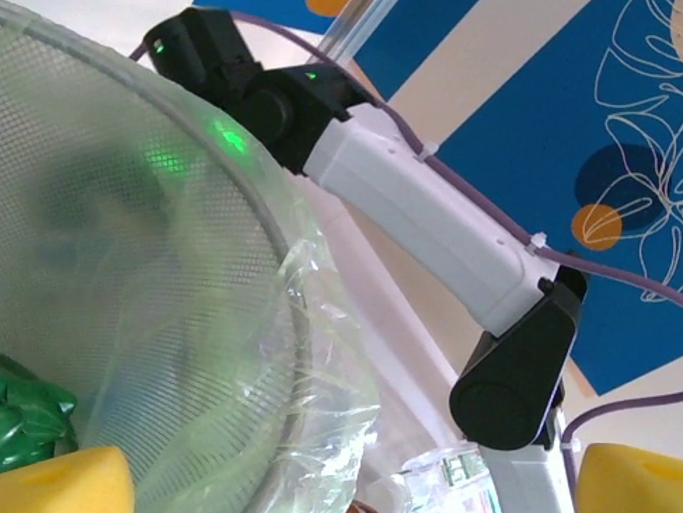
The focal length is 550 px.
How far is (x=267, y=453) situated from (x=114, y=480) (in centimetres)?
12.3

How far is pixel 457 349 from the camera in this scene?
0.85 metres

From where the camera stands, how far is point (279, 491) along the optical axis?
7.54 inches

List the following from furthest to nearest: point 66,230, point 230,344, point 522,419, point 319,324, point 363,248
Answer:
point 363,248 → point 522,419 → point 66,230 → point 230,344 → point 319,324

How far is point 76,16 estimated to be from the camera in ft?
1.95

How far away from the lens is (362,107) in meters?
0.39

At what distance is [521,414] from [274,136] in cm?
25.0

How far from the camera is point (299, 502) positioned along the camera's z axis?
0.19 metres

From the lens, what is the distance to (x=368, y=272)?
2.619 ft

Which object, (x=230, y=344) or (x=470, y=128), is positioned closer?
(x=230, y=344)

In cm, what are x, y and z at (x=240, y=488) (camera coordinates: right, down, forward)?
(-3.6, 8.3, 19.4)

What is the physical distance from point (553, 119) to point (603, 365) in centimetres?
33.1

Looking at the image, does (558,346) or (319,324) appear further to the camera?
(558,346)

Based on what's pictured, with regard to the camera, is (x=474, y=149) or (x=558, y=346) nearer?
(x=558, y=346)

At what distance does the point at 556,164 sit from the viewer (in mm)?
725

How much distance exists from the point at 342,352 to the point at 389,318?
20.72 inches

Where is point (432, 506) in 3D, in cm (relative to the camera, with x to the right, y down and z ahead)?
(9.4, 25.8, 55.9)

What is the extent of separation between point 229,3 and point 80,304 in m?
0.49

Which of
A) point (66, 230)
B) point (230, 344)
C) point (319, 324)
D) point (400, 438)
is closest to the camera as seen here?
point (319, 324)

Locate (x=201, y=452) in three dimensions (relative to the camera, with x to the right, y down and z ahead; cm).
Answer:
(-6.6, 9.2, 25.6)

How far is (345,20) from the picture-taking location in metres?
0.85

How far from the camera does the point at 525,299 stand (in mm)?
349
